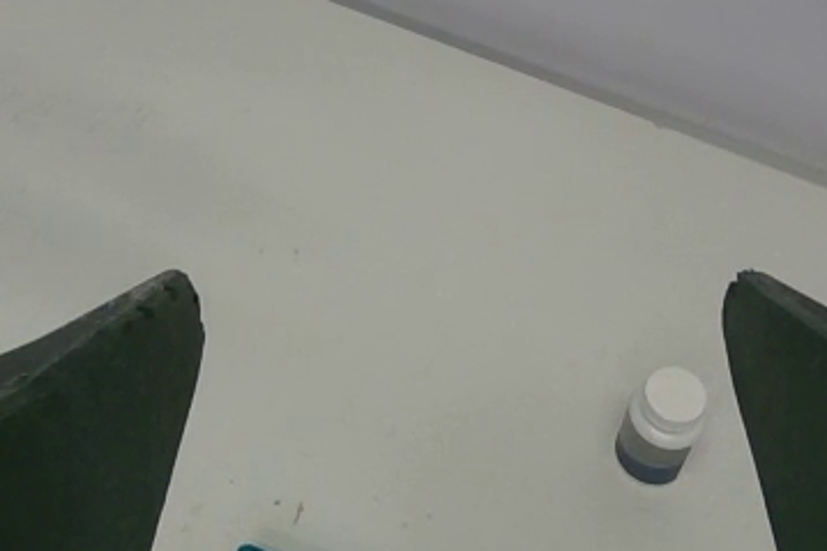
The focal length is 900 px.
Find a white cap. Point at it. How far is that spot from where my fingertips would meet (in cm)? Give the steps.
Where the fingertips would meet: pixel (464, 286), depth ≈ 14.9 cm
White cap: pixel (666, 413), depth ≈ 55.2 cm
Forward = object depth - fingertip depth = 55.2 - 14.9 = 40.3 cm
Right of the fingertips ≈ 12.1 cm
Down from the fingertips ≈ 12.7 cm
Total distance = √(forward² + right² + down²) = √(40.3² + 12.1² + 12.7²) = 44.0 cm
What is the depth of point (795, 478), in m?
0.117
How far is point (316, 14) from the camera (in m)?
0.939
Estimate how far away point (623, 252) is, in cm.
74.3
